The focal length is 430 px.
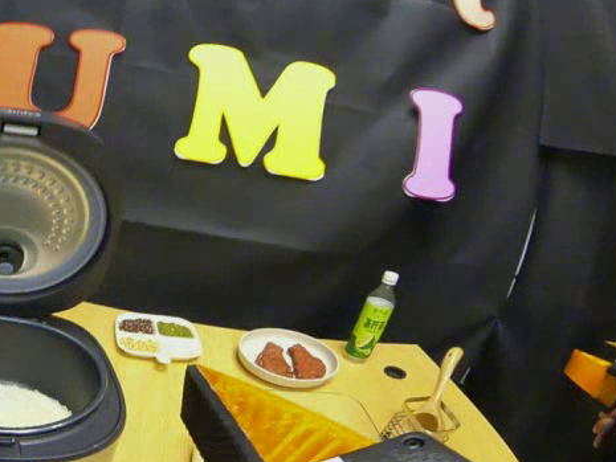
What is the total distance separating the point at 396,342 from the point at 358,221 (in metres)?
0.437

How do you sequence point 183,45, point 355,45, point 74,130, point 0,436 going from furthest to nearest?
1. point 355,45
2. point 183,45
3. point 74,130
4. point 0,436

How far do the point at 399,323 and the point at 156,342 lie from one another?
2.401 feet

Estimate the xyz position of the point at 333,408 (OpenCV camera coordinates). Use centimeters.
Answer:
(7.5, 33.3, 67.3)

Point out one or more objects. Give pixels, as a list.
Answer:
- rice cooker (5,408)

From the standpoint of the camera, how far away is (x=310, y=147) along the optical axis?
3.260ft

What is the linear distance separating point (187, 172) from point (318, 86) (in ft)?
1.306

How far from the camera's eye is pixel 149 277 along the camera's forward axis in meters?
0.899

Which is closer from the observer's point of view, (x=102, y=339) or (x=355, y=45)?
(x=102, y=339)

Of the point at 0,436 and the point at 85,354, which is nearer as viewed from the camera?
the point at 0,436

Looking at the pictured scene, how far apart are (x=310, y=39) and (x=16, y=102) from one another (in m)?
0.717

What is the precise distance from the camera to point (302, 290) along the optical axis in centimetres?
106.1

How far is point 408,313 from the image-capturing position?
1.197m

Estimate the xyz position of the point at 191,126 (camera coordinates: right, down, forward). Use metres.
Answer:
(-0.246, -0.260, 0.872)

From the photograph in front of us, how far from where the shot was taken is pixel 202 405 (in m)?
0.135

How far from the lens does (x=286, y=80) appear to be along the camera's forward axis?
0.941m

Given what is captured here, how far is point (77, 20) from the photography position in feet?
2.348

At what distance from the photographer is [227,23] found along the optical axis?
859 millimetres
